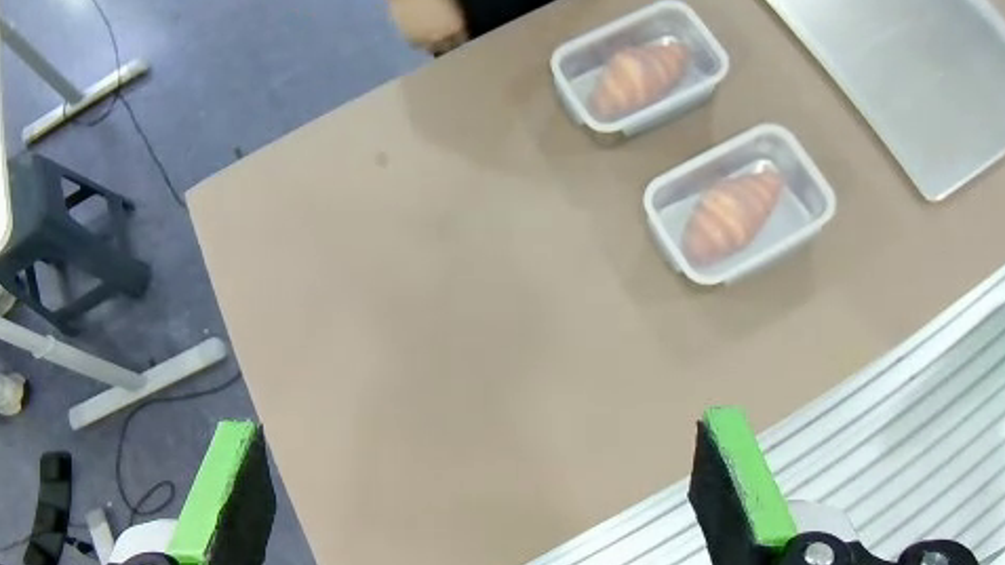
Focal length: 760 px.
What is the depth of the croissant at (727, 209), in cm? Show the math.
Physical span ≈ 7.3 cm
Edge pixels: (708, 190), (755, 237)
Apparent span = √((755 − 708)² + (237 − 190)²) = 66 px
Depth = focal length × physical span ÷ apparent span = 760 × 7.3 ÷ 66 = 84.1 cm
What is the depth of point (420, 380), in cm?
81.6
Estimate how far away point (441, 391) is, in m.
0.809
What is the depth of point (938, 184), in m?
0.807
